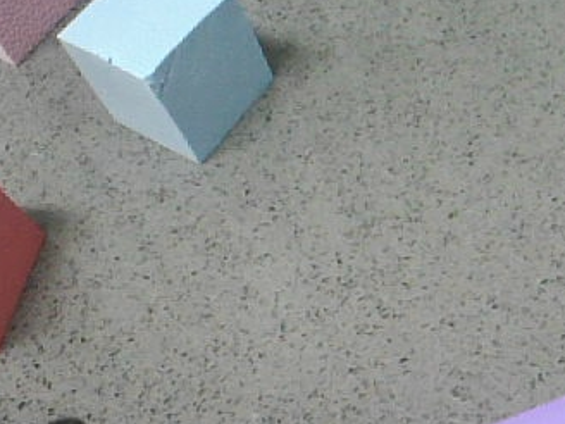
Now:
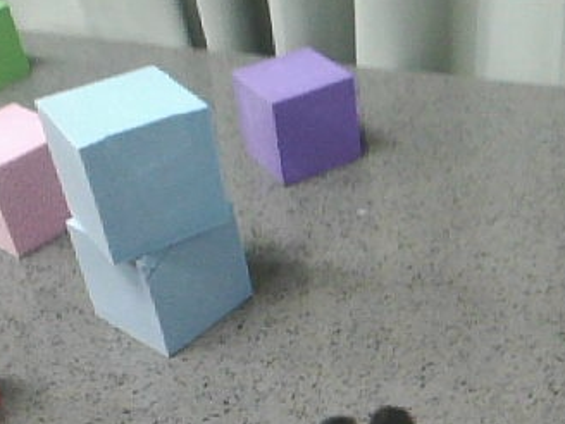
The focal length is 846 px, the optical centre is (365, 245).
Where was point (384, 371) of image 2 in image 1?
[429, 151]
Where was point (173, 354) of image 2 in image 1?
[204, 160]
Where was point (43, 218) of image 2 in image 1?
[28, 17]
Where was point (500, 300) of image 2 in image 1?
[544, 47]
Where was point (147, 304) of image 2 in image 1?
[168, 118]
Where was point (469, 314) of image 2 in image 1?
[511, 69]
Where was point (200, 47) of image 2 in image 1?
out of view
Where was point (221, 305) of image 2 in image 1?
[244, 99]
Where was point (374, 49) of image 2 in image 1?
out of view
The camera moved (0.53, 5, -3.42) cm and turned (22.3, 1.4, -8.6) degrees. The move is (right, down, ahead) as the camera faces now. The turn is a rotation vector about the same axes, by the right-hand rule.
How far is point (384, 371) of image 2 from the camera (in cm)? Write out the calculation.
Match in image 1: (429, 151)
Lens distortion: small
With the camera's turn undone = (429, 151) rotated by (-22.3, -1.4, 8.6) degrees = (398, 495)
Parallax in y = 495 - 371 = 124 px
Pixels from centre = 495 - 245 = 250 px
Depth = (focal length × move down - pixels from centre × move ahead) / parallax = (846 × 5 - 250 × (-3.42)) / 124 = (4230 - (-855)) / 124 = 5085 / 124 = 41.0 cm
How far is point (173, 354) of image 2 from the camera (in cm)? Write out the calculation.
Match in image 1: (204, 160)
Lens distortion: small
With the camera's turn undone = (204, 160) rotated by (-22.3, -1.4, 8.6) degrees = (166, 469)
Parallax in y = 469 - 354 = 115 px
Pixels from centre = 469 - 245 = 224 px
Depth = (focal length × move down - pixels from centre × move ahead) / parallax = (846 × 5 - 224 × (-3.42)) / 115 = (4230 - (-766.08)) / 115 = 4996.08 / 115 = 43.4 cm
